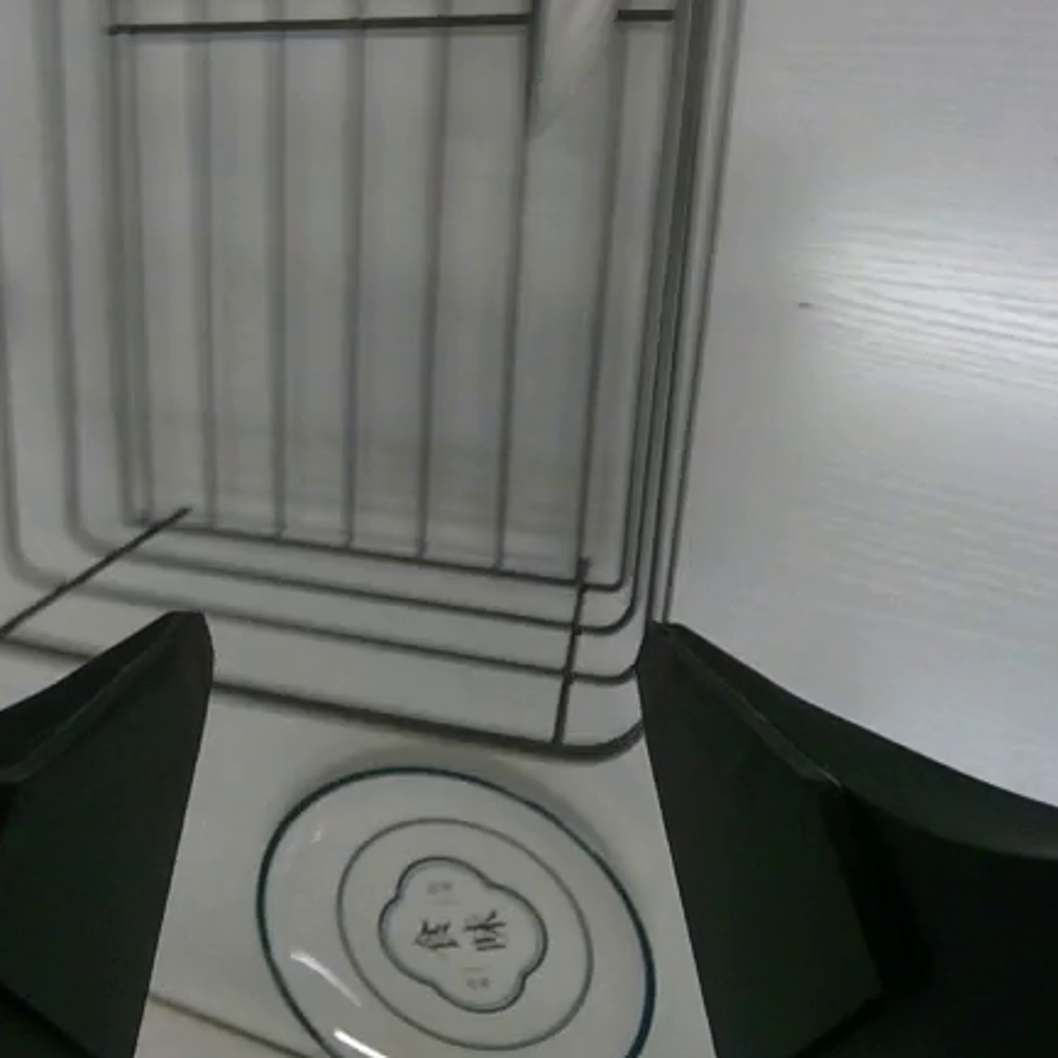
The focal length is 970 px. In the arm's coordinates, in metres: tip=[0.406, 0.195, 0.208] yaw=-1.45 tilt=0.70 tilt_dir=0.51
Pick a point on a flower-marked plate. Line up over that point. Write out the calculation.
Flower-marked plate: at (455, 929)
Going straight down, the gripper lands at: (606, 437)
Error right in the picture ~ -0.062 m
Error up in the picture ~ -0.226 m
Picture right, in the arm's axes = (cos(yaw), sin(yaw)) = (cos(-1.45), sin(-1.45)) = (0.121, -0.993)
Picture up, in the arm's axes = (-sin(yaw), cos(yaw)) = (0.993, 0.121)
Move = error right * picture right + error up * picture up = -0.062 * (0.121, -0.993) + (-0.226) * (0.993, 0.121) = (-0.232, 0.034) m
Goal = tip + move = (0.406, 0.195) + (-0.232, 0.034) = (0.174, 0.229) m
Distance to move = sqrt((-0.232)**2 + 0.034**2) = 0.234 m
Lined up already (within 0.02 m)? 0.234 >= 0.02, so no
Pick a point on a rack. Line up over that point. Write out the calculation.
Rack: at (296, 367)
Going straight down, the gripper lands at: (606, 437)
Error right in the picture ~ -0.123 m
Error up in the picture ~ 0.023 m
Picture right, in the arm's axes = (cos(yaw), sin(yaw)) = (cos(-1.45), sin(-1.45)) = (0.121, -0.993)
Picture up, in the arm's axes = (-sin(yaw), cos(yaw)) = (0.993, 0.121)
Move = error right * picture right + error up * picture up = -0.123 * (0.121, -0.993) + 0.023 * (0.993, 0.121) = (0.008, 0.125) m
Goal = tip + move = (0.406, 0.195) + (0.008, 0.125) = (0.414, 0.320) m
Distance to move = sqrt(0.008**2 + 0.125**2) = 0.125 m
Lined up already (within 0.02 m)? 0.125 >= 0.02, so no
